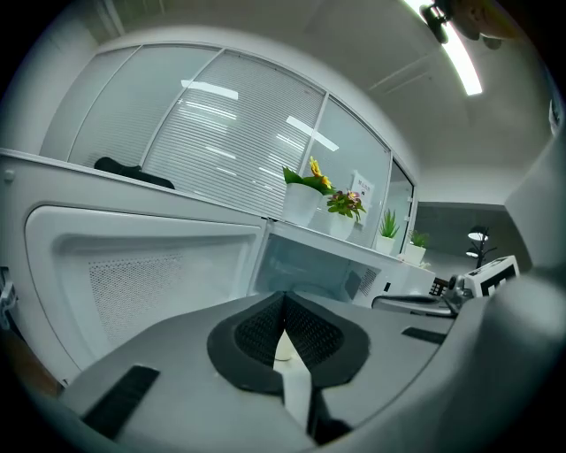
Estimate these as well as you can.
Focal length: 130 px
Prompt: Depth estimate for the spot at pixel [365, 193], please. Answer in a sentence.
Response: In this image, the depth of the spot at pixel [365, 193] is roughly 120.3 centimetres.

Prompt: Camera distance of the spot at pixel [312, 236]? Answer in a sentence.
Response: Looking through the camera, the spot at pixel [312, 236] is about 28.9 centimetres away.

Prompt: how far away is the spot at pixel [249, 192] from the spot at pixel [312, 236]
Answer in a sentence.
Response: The distance from the spot at pixel [312, 236] to the spot at pixel [249, 192] is 68.8 centimetres.

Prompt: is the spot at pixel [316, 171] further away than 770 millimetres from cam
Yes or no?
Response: no

